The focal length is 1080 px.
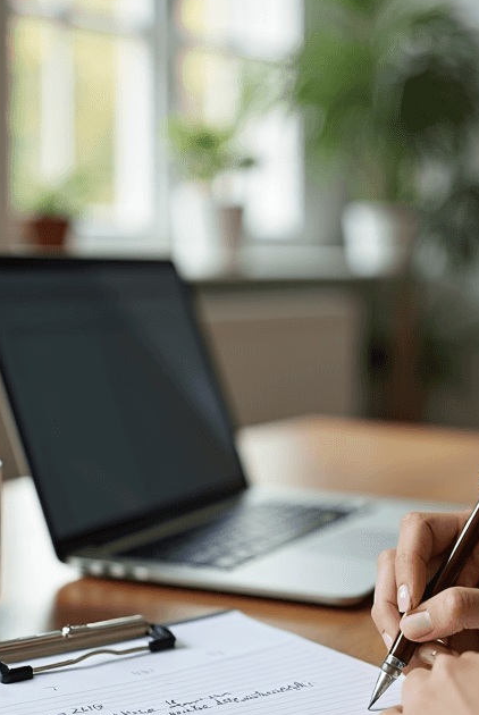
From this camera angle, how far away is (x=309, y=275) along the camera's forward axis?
3.81 metres

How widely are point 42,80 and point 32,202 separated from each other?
436 millimetres

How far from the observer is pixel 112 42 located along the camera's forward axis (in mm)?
3432

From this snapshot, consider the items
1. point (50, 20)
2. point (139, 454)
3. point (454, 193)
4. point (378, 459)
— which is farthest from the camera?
point (454, 193)

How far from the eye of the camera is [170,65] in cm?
354

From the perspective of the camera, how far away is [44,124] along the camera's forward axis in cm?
326

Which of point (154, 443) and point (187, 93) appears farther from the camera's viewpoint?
point (187, 93)

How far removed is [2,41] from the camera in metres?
2.82

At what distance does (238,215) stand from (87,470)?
2.66 metres

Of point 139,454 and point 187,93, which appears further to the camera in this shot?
point 187,93

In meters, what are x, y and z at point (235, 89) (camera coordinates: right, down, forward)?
(-0.01, -0.93, 3.84)

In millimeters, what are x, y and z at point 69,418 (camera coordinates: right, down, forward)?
(-138, 49, 875)

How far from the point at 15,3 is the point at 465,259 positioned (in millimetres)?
1744

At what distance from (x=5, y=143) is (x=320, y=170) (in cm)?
142

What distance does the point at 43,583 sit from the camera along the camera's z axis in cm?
80

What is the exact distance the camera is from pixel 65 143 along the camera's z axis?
10.9ft

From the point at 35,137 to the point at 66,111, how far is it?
15 centimetres

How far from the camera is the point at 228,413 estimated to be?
111 centimetres

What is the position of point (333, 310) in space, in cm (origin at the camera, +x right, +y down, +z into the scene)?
(32, -16, 374)

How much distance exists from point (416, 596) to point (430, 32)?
343 cm

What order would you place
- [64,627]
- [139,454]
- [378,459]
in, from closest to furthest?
[64,627]
[139,454]
[378,459]

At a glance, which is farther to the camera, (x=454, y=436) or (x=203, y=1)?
(x=203, y=1)

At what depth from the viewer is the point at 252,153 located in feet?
12.7
